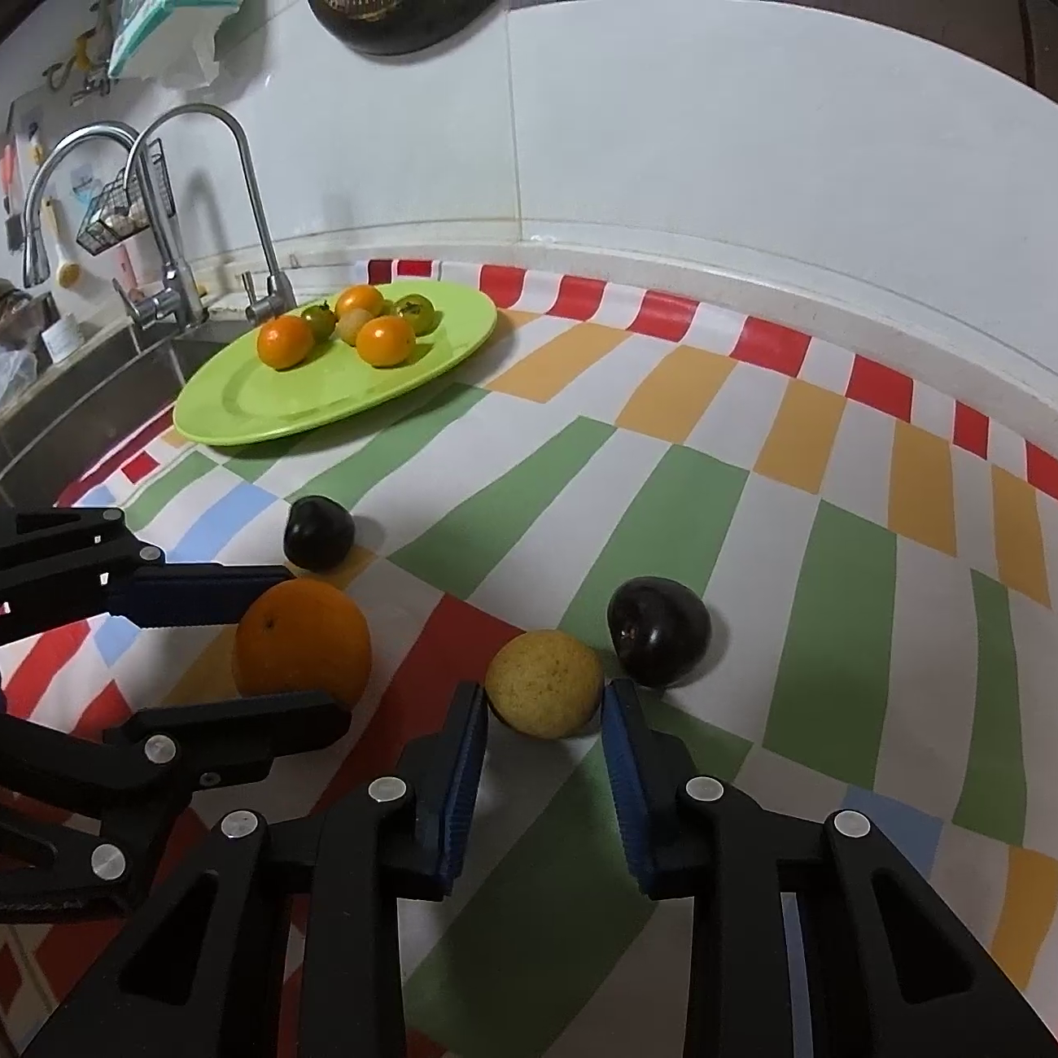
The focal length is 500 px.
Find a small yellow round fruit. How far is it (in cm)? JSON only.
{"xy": [543, 681], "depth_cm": 11.2}
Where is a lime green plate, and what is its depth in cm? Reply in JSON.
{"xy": [235, 402], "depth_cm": 26.4}
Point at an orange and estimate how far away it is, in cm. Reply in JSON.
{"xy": [303, 637], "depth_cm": 11.2}
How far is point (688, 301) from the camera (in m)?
0.292
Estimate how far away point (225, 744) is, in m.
0.087
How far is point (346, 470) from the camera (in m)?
0.213
